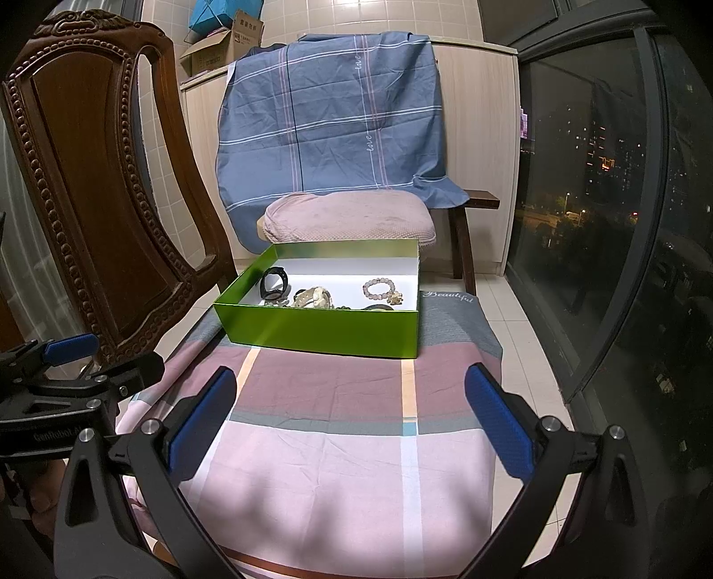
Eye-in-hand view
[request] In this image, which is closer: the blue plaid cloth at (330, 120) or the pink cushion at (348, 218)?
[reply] pink cushion
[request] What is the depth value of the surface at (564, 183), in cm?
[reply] 68.6
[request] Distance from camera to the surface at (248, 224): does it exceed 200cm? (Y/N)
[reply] N
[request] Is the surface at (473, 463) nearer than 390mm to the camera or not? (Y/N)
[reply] Y
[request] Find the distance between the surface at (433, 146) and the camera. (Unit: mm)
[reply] 929
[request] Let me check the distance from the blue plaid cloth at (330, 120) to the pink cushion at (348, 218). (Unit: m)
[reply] 0.645
